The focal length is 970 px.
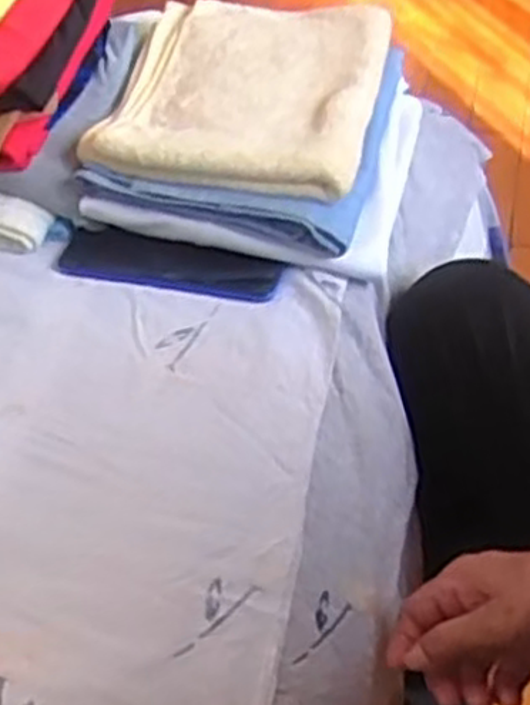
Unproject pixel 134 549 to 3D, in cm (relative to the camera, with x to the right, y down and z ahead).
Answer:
(-7.2, 10.9, 52.8)

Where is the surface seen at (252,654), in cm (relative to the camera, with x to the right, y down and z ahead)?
(-0.6, 16.0, 50.6)

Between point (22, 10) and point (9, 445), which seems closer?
point (9, 445)

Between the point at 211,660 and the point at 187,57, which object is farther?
the point at 187,57

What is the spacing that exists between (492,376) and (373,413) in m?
0.09

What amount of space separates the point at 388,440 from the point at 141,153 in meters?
0.27

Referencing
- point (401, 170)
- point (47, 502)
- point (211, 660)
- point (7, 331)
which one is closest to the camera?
point (211, 660)

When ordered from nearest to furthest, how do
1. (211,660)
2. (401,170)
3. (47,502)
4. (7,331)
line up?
(211,660)
(47,502)
(7,331)
(401,170)

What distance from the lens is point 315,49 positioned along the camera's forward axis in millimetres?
797

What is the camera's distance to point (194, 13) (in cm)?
83.9

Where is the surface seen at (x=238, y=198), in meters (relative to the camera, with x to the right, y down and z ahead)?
(-0.019, -0.107, 0.680)

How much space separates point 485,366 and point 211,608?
27.7 centimetres

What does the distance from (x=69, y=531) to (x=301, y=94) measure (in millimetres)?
398

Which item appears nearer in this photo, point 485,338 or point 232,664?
point 232,664

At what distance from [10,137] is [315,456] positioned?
31.6 centimetres

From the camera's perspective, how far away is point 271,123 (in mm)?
733

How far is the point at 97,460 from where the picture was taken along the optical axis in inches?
22.55

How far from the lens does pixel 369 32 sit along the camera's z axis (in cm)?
81.2

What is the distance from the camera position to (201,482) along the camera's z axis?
0.56m

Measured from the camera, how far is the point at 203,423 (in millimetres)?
595

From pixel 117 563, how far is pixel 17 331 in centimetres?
20.5

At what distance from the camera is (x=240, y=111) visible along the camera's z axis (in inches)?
29.37

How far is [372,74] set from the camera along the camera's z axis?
2.517 feet
